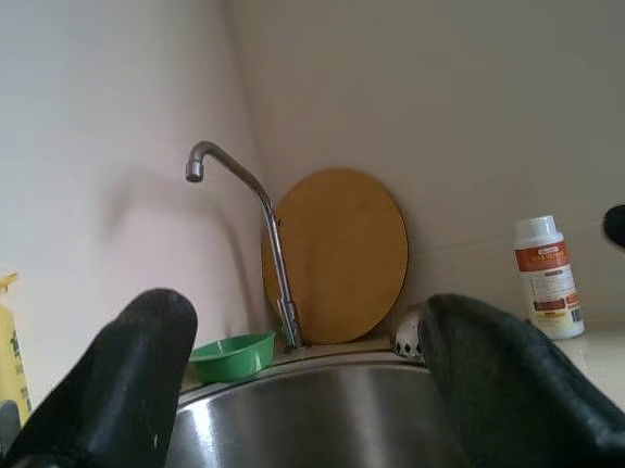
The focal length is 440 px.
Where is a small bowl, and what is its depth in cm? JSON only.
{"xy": [232, 358], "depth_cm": 58.7}
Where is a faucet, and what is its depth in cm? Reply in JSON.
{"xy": [203, 149], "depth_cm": 55.4}
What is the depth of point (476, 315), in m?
0.081
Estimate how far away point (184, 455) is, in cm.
51.0
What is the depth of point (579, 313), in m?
0.465
